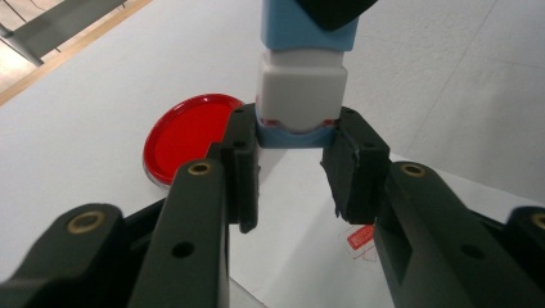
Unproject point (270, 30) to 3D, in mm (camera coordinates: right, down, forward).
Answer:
(-1, -37, 83)

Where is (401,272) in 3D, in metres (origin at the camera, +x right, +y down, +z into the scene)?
(0.033, 0.030, 0.071)

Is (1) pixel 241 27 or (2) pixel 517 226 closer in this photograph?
(2) pixel 517 226

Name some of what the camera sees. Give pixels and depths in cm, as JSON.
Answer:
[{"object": "small red-printed label", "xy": [360, 236], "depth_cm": 13.7}]

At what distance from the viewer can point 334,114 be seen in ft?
0.324

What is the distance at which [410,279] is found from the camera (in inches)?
2.49

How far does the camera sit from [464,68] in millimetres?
184

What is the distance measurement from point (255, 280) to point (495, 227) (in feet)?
0.340

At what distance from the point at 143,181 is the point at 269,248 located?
0.344 feet

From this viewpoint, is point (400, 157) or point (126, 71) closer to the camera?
point (400, 157)

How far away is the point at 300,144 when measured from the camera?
102 millimetres

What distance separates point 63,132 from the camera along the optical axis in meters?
0.251

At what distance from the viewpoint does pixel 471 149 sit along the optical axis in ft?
0.493

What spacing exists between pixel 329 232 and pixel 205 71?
185 millimetres

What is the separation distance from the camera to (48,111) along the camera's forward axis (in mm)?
279

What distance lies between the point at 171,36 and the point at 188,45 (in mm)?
38

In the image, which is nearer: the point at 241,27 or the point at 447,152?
the point at 447,152

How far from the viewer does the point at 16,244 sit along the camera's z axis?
18.7cm
